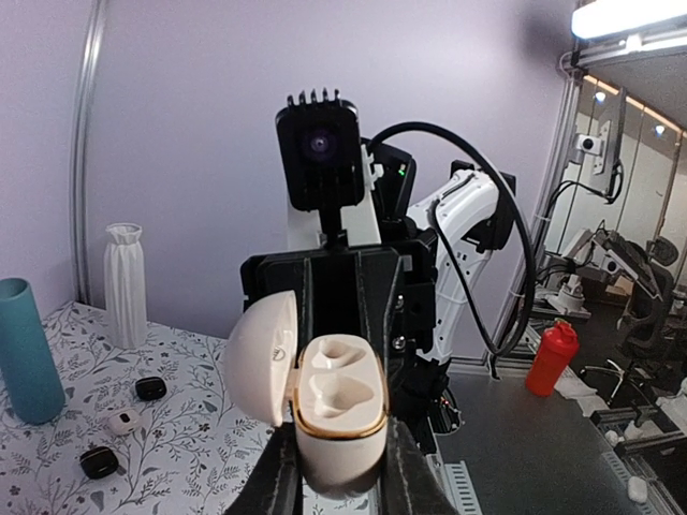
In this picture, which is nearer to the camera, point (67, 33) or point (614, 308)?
point (67, 33)

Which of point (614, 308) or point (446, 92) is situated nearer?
point (446, 92)

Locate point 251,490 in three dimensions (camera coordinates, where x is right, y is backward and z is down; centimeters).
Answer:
(-1.8, -6.2, 4.8)

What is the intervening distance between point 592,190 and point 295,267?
0.701m

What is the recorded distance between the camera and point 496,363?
0.839 meters

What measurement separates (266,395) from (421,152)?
2.168ft

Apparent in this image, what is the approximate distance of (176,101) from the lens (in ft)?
2.118

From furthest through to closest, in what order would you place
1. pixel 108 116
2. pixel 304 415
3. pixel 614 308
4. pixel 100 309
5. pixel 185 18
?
pixel 614 308, pixel 100 309, pixel 108 116, pixel 185 18, pixel 304 415

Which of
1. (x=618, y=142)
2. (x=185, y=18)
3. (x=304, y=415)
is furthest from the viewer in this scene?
(x=185, y=18)

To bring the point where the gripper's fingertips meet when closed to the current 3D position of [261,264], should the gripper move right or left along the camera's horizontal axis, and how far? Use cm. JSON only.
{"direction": "left", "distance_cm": 4.1}

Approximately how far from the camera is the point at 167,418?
0.497 metres

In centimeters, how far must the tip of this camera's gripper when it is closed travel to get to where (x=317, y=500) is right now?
43.4

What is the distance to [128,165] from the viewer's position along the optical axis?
0.683 metres

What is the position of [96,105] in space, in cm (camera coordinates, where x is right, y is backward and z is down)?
(-53.9, -64.0, -32.4)

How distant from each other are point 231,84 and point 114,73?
0.282 metres

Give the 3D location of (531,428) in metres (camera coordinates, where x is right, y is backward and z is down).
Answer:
(0.386, -0.610, 0.355)

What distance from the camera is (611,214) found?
334.1cm

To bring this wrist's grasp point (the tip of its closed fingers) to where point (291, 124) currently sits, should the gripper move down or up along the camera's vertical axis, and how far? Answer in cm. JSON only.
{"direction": "up", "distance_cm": 10.6}

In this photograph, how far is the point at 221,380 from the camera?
621 millimetres

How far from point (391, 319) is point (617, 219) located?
458.0 centimetres

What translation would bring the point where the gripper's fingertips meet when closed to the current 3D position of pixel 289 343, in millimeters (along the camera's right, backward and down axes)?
(-14, -3, -27)

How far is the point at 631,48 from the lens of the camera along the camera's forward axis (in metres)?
0.392

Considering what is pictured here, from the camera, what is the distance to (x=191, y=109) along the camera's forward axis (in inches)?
25.66

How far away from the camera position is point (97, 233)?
2.391ft

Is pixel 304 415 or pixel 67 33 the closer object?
pixel 304 415

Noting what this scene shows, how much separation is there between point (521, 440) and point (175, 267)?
0.798 m

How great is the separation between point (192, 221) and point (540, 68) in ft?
2.620
